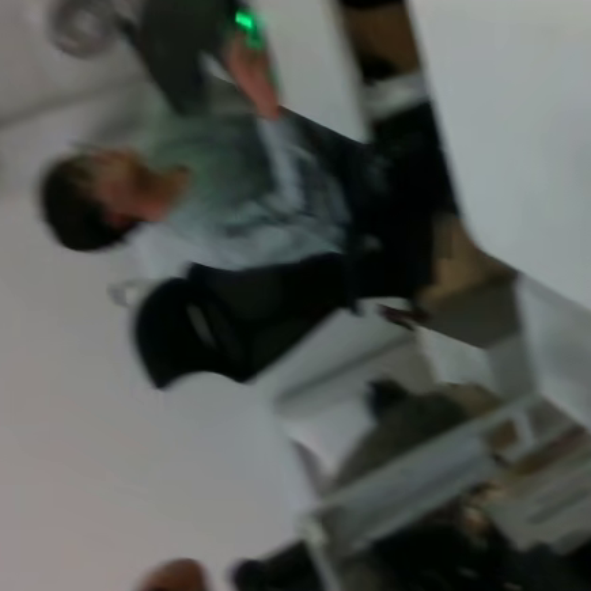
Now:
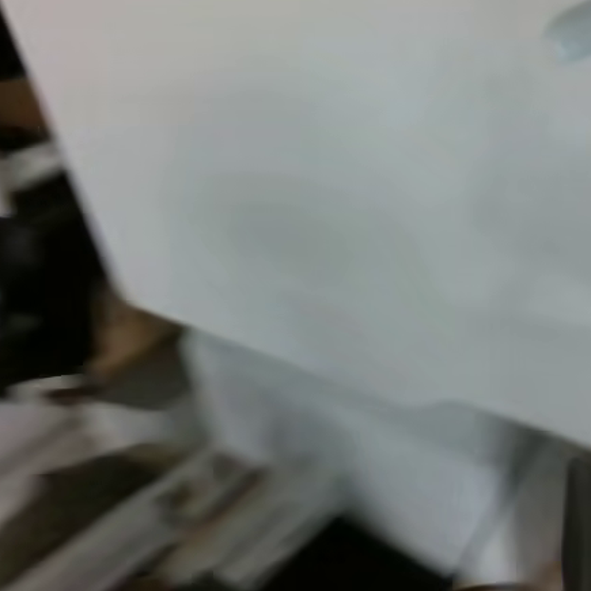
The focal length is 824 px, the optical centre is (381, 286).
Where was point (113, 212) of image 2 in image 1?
[469, 150]
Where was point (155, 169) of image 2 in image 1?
[520, 108]
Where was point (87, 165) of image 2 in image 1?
[451, 99]
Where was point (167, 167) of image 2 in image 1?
[534, 108]
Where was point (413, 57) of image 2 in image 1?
out of view
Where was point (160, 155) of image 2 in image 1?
[528, 94]
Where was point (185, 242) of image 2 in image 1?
[539, 189]
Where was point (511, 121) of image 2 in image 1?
out of view
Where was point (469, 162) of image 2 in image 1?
out of view
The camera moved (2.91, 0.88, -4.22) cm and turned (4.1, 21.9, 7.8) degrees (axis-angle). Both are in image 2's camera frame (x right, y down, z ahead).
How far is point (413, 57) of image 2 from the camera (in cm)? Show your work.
In image 1: out of view, so can't triangulate
Depth by eye ≈ 44.6 cm
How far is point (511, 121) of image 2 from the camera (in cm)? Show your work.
In image 1: out of view, so can't triangulate
Depth by eye ≈ 42.5 cm
